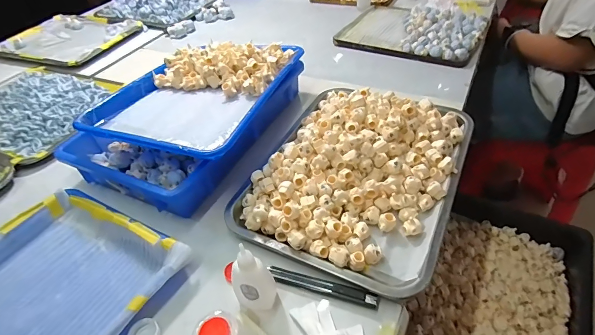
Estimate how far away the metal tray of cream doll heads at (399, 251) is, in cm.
48.5
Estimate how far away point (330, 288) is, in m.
0.372
